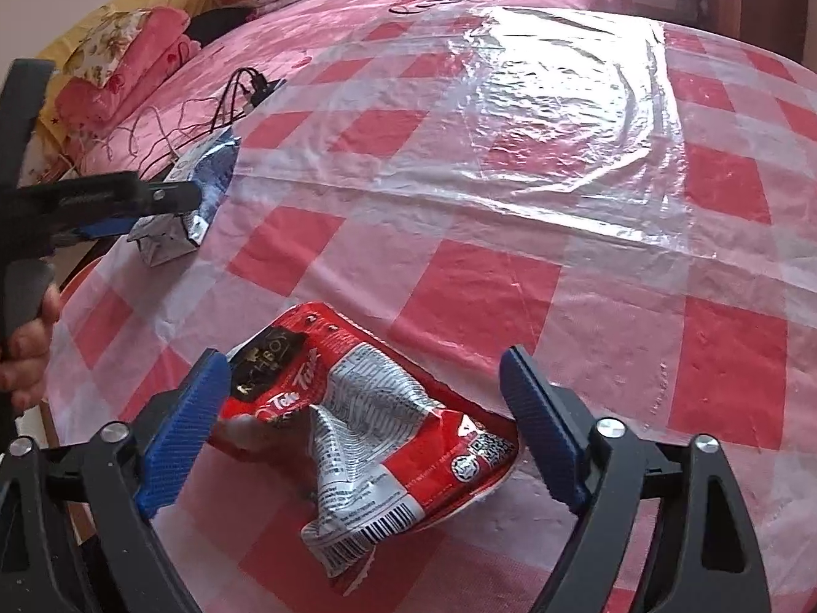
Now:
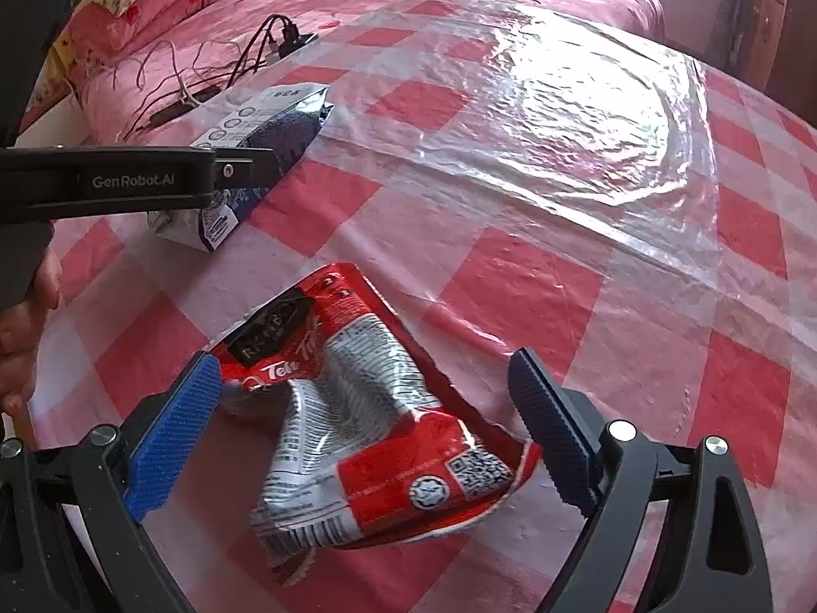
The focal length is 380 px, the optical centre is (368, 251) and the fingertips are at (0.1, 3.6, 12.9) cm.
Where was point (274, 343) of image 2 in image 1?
[268, 377]
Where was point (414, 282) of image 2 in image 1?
[377, 305]
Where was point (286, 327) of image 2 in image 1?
[280, 362]
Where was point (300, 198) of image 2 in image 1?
[274, 243]
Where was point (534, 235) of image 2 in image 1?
[488, 239]
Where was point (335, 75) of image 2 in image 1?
[301, 118]
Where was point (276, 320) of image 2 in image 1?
[269, 356]
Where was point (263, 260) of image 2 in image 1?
[248, 306]
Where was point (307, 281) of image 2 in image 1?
[287, 319]
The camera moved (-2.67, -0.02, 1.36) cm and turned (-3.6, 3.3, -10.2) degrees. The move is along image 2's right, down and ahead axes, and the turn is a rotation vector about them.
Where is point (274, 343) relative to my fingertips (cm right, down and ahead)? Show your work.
Match in image 1: (268, 377)
Lens distortion: too large to triangulate
Estimated depth ≈ 11.8 cm
Right of the camera ≈ -3.1 cm
Down from the camera ≈ 3.0 cm
Offset = (right, down, depth) - fingertips = (-3.1, 3.0, 11.8) - (0.1, 3.6, 12.9) = (-3.2, -0.6, -1.1) cm
Would closing now pinch that exact spot? maybe
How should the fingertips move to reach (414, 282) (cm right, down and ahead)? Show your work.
Match in image 1: (377, 305)
Lens distortion: small
With the camera's turn undone = (377, 305) rotated by (3.6, -3.3, 10.2) degrees = (348, 280)
Shift in x = 348 - 414 = -66 px
Pixels from centre = 348 - 368 = -20 px
Depth = (focal length * move right - pixels from centre * move ahead) / shift = (380 * (-2.67) - (-20) * 1.36) / (-66) = (-1014.6 - (-27.2)) / (-66) = -987.4 / (-66) = 15.0 cm
Right of the camera = (x - centre x) * depth / focal length = (414 - 368) * 15.0 / 380 = 1.8 cm
Down from the camera = (y - centre y) * depth / focal length = (282 - 251) * 15.0 / 380 = 1.2 cm
Offset = (right, down, depth) - fingertips = (1.8, 1.2, 15.0) - (0.1, 3.6, 12.9) = (1.7, -2.4, 2.1) cm
Would closing now pinch that exact spot? no
